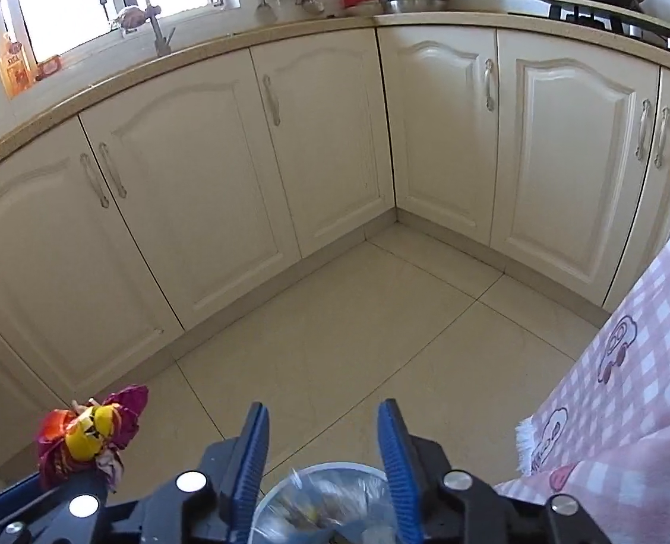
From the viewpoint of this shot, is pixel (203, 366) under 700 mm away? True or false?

false

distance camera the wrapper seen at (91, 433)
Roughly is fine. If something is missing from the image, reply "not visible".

Its depth is about 105 mm.

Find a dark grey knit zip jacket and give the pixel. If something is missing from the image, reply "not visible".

not visible

